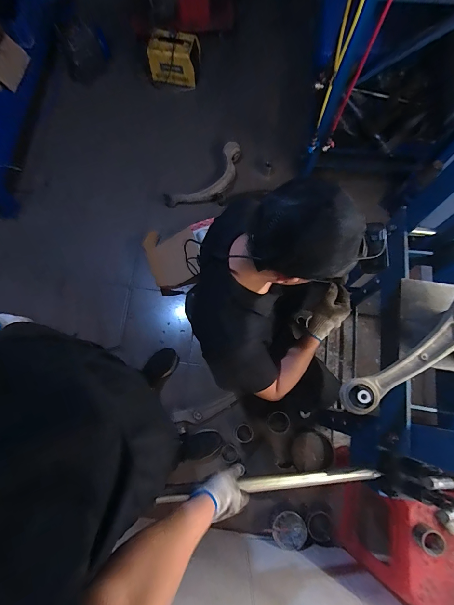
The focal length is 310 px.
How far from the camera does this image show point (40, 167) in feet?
4.698

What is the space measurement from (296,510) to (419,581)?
0.429 meters

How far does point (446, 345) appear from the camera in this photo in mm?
596

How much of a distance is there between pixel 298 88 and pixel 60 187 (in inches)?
46.00

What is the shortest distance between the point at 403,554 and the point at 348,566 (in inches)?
10.94

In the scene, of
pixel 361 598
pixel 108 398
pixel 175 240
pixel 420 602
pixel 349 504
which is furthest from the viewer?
pixel 175 240

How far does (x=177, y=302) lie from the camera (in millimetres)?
1373

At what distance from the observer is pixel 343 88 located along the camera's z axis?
1.079 m

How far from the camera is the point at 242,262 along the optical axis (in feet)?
2.071

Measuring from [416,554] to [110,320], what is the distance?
1.317 meters

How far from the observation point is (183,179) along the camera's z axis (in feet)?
4.904

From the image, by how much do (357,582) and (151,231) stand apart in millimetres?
1468

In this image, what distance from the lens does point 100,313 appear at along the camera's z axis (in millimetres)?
1413

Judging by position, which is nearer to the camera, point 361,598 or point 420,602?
point 420,602

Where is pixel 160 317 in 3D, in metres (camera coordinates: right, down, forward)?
(-0.300, 0.072, 1.366)

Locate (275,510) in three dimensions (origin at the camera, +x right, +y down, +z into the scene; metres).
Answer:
(0.177, 0.758, 1.078)

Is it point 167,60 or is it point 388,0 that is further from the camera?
point 167,60

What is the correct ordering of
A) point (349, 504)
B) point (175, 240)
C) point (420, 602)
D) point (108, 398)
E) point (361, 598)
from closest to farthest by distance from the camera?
point (108, 398) < point (420, 602) < point (361, 598) < point (349, 504) < point (175, 240)

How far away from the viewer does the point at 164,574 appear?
1.267ft

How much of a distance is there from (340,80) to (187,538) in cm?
131.9

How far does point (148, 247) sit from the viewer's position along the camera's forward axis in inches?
54.44

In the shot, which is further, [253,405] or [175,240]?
[175,240]

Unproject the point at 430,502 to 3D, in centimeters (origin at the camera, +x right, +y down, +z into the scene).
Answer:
(42.4, 41.8, 62.6)
